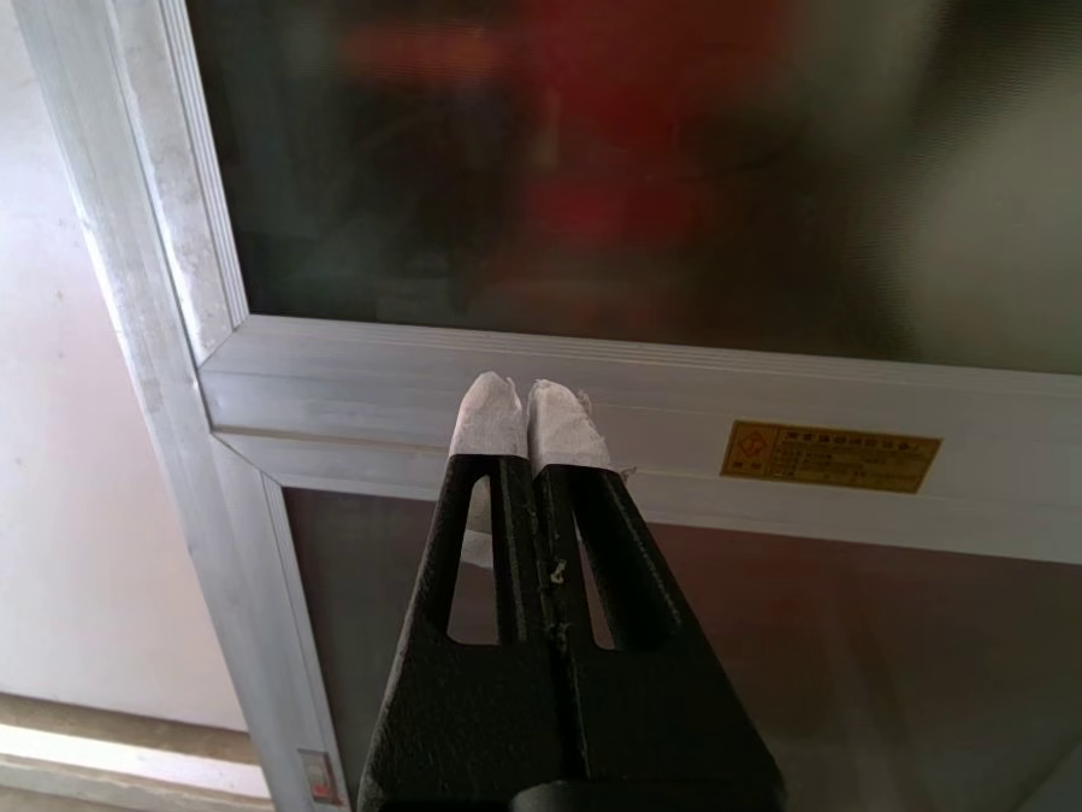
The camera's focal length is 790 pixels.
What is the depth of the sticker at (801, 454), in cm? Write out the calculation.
Actual size ~ 8.8 cm
Edges: (727, 447), (929, 466)
Size in the image = sqrt((929 - 727)**2 + (466 - 447)**2) = 203 px
Depth = focal length * actual size / size in the image = 790 * 8.8 / 203 = 34.2 cm
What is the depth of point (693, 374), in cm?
34.1
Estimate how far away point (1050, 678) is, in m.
0.41
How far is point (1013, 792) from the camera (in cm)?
48.2
